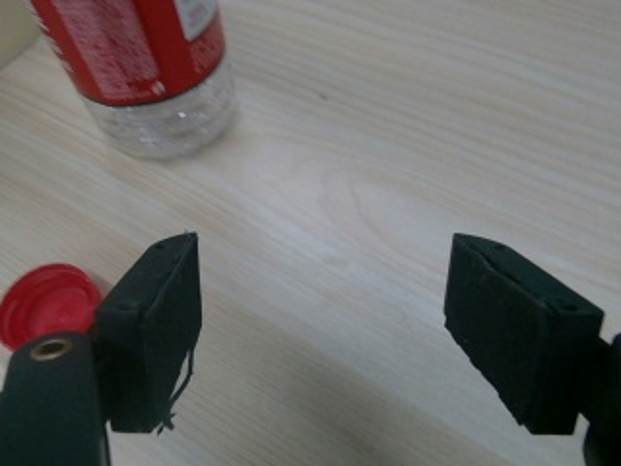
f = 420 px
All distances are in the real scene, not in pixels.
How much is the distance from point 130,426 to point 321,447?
The distance separating point 130,426 and point 321,447 is roughly 7.5 cm.

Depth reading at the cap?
Measured from the camera, the cap is 14.3 cm away.

